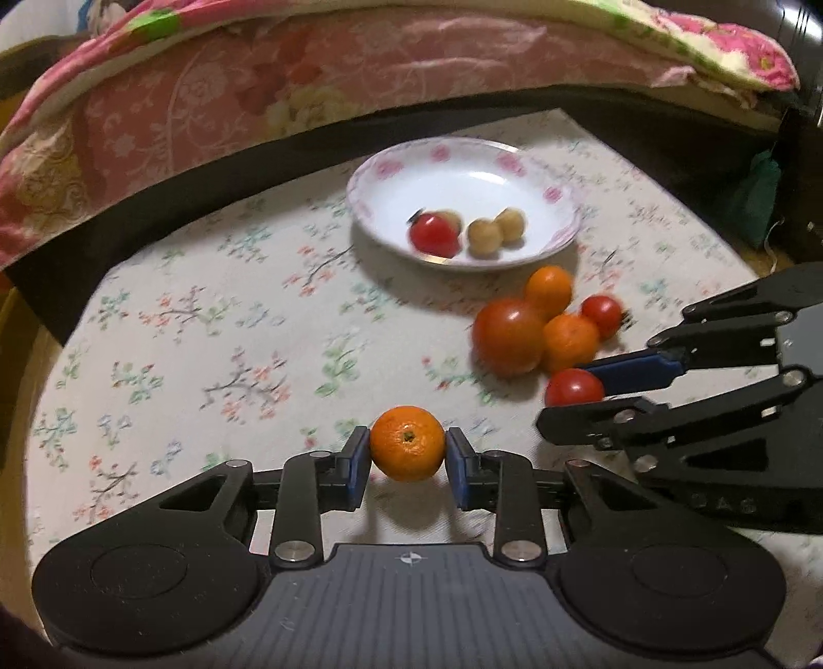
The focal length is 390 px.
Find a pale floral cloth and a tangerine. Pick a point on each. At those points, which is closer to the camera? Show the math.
Pale floral cloth: pixel (216, 329), depth ≈ 23.7 cm
Tangerine: pixel (407, 442), depth ≈ 13.9 cm
Depths: 13.9 < 23.7
Closer to the camera: tangerine
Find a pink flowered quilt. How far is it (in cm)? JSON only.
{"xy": [360, 66], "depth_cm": 27.4}
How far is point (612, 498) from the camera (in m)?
0.079
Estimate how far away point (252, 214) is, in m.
0.307
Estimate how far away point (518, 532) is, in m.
0.065
